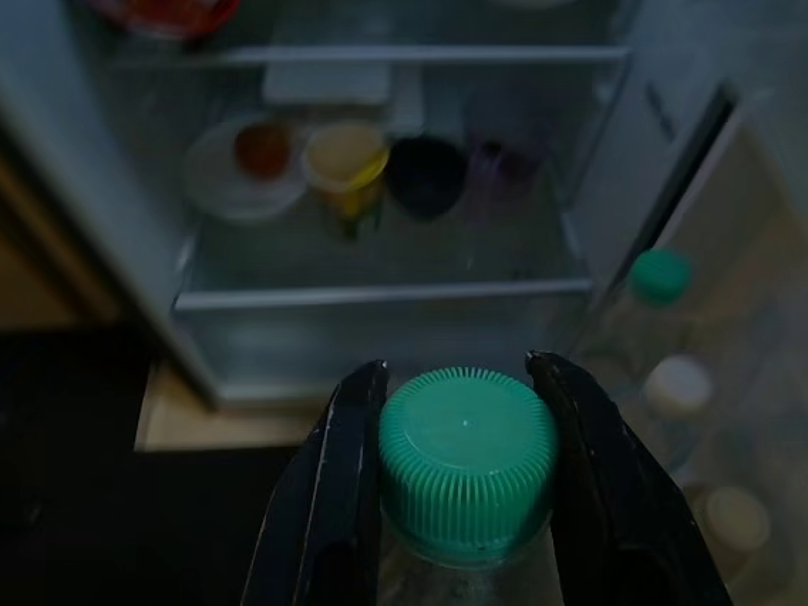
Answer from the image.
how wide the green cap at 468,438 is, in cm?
It measures about 2.5 cm.
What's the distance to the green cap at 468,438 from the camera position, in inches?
3.3 in.
